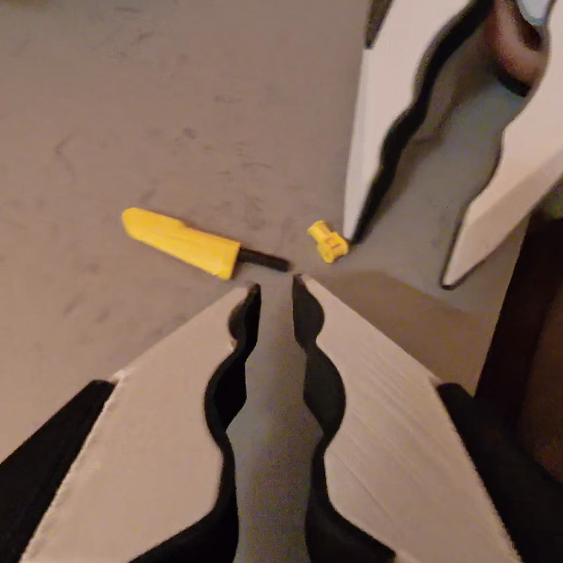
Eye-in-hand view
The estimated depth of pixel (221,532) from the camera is 2.6 inches.
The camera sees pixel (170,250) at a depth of 7.2 inches.
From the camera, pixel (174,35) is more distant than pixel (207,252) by 2.1 inches.
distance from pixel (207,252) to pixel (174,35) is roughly 4.4 inches
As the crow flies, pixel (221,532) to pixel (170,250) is 5.0 inches.
